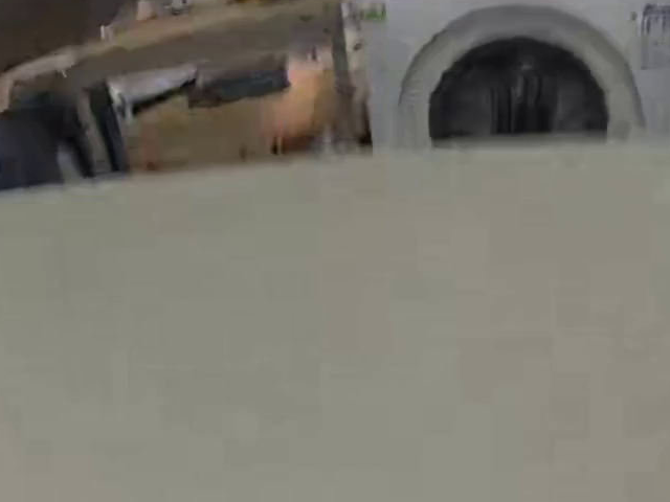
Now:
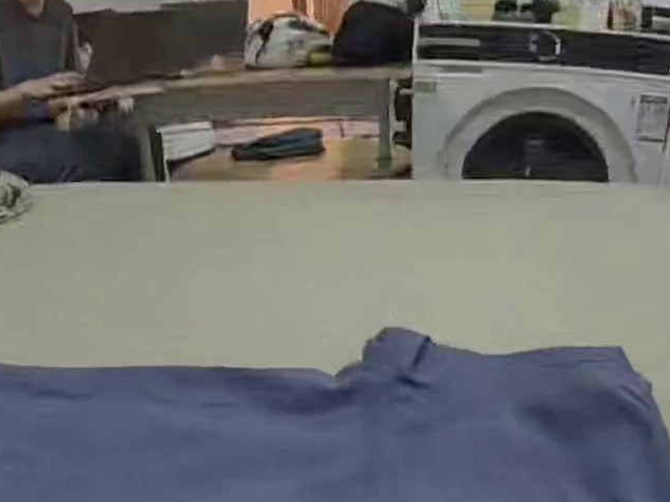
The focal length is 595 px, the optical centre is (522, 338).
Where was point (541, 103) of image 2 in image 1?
[520, 23]
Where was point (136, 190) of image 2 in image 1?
[52, 199]
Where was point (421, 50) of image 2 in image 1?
out of view
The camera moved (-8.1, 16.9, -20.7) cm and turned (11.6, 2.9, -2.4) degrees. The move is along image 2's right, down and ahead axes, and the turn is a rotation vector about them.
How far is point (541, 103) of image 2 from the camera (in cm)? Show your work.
Match in image 1: (520, 23)
Lens distortion: too large to triangulate
Depth ≈ 125.6 cm
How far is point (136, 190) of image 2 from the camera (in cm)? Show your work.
Match in image 1: (52, 199)
Lens distortion: too large to triangulate
Depth ≈ 90.5 cm
